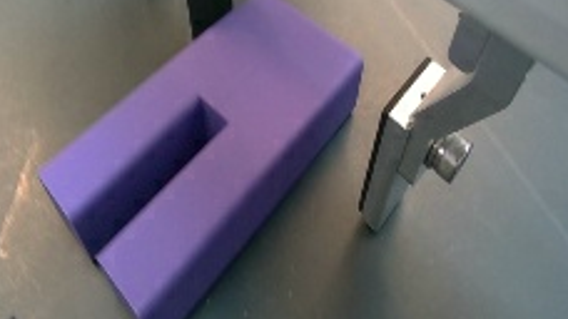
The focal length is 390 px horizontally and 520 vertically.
Quick question, how long is the purple block at (217, 103)?
a) 10 centimetres b) 19 centimetres

a

